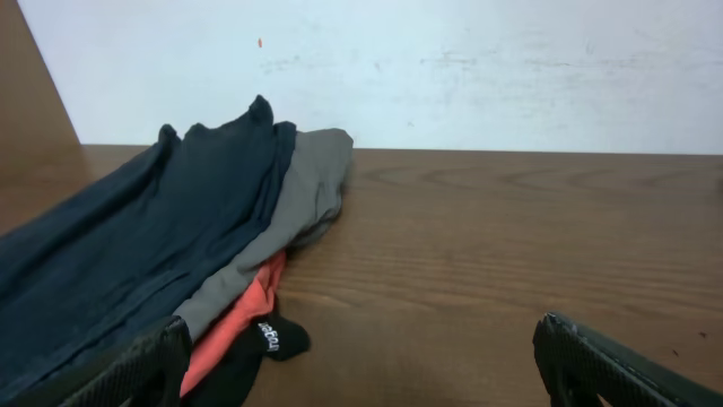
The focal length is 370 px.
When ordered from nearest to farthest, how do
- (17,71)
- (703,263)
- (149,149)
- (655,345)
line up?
(655,345), (703,263), (149,149), (17,71)

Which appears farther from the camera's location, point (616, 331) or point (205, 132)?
point (205, 132)

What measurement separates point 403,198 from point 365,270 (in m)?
0.147

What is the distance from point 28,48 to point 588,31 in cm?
82.8

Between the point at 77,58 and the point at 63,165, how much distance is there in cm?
17.1

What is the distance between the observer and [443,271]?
35.7 cm

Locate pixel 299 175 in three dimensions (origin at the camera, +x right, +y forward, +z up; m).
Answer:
(-0.075, 0.431, 0.033)

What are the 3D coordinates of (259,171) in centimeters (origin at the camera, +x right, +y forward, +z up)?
(-11.9, 41.6, 3.7)

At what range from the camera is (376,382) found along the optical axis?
259 millimetres

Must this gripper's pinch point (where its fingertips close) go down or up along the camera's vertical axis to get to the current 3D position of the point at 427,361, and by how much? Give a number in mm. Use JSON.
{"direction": "down", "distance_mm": 84}

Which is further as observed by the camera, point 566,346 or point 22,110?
point 22,110

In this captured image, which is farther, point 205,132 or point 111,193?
point 205,132

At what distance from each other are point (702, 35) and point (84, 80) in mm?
932

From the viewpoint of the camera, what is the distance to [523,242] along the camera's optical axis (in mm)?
398

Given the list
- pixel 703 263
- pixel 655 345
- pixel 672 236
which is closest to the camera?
pixel 655 345

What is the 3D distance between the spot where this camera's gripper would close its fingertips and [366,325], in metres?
0.218

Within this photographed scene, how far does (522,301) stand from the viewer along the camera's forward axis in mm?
325

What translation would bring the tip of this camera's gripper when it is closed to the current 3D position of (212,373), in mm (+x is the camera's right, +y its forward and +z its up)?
(-102, 153, -82)

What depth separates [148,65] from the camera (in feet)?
1.878

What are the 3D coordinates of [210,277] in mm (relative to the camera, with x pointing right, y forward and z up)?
(-119, 283, -57)

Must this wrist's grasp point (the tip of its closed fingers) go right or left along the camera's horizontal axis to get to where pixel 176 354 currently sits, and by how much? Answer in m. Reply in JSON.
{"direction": "left", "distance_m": 0.044}

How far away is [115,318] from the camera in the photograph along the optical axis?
0.244 m

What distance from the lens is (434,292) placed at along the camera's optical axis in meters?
0.334

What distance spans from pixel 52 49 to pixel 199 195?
16.32 inches

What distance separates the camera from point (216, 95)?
59.2 cm

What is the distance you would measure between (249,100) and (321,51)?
14.4 cm

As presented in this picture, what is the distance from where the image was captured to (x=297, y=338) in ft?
0.909
